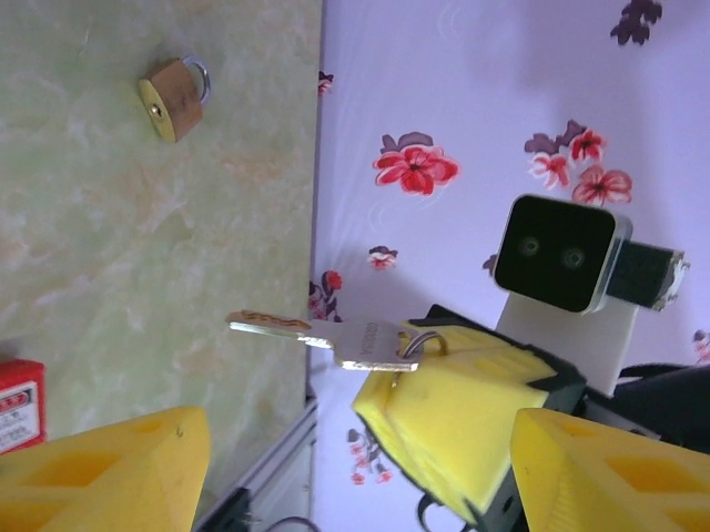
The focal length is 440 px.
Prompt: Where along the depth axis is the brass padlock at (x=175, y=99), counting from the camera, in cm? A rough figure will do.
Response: 31 centimetres

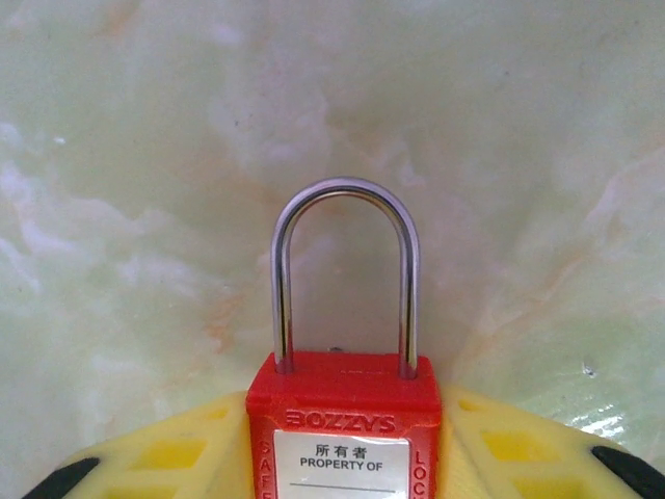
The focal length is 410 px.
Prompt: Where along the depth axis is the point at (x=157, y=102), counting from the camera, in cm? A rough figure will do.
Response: 9 centimetres

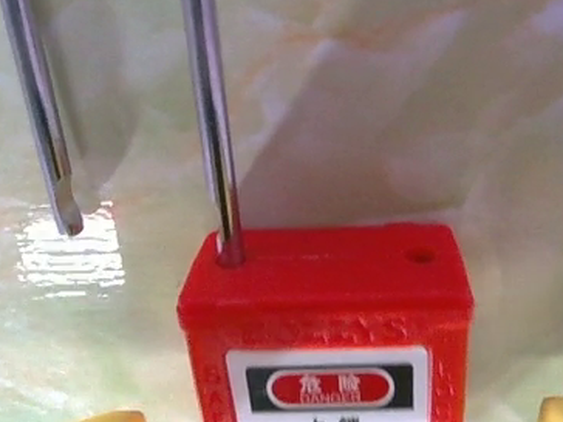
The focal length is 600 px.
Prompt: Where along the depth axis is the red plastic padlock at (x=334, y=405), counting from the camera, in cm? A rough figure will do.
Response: 8 centimetres

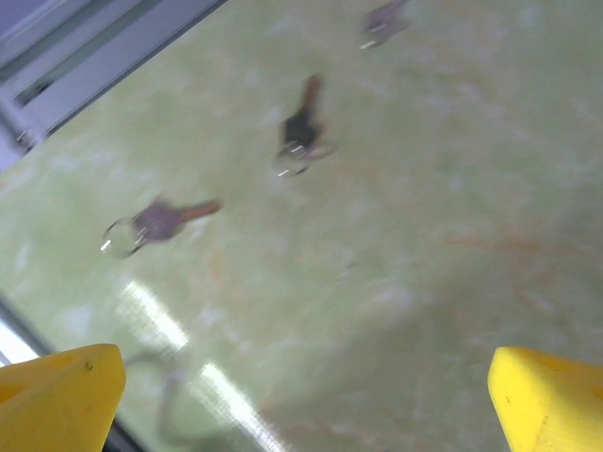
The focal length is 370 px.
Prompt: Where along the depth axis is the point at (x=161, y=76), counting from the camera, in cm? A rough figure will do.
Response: 23 centimetres

